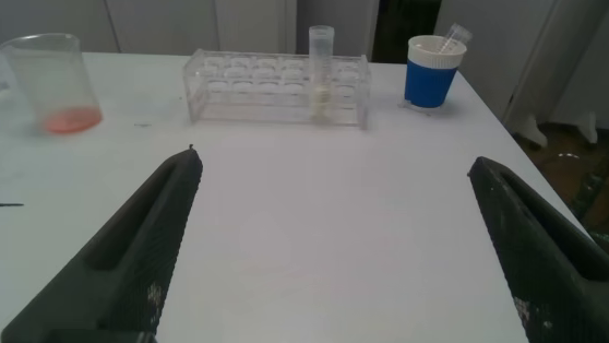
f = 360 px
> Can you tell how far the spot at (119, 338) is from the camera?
Roughly 62 mm from the viewpoint.
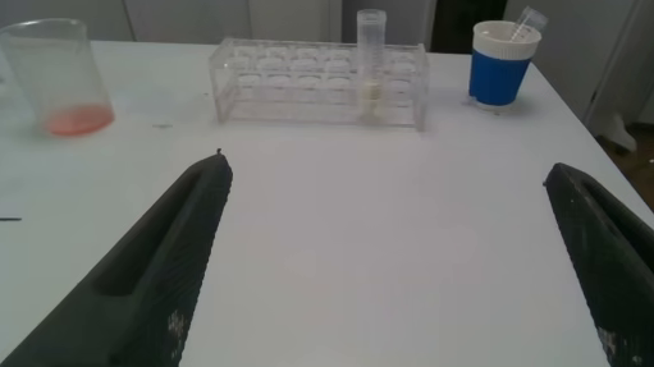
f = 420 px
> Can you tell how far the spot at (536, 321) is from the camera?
Roughly 277 mm from the viewpoint.
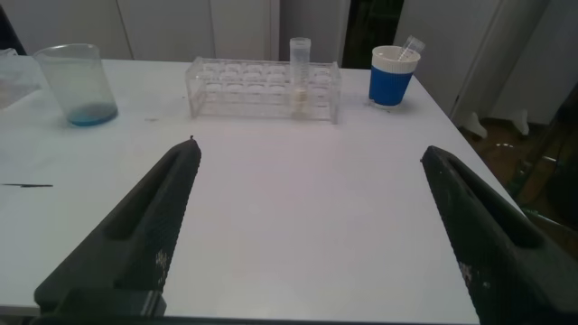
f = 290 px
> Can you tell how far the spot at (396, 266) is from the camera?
Roughly 281 mm from the viewpoint.
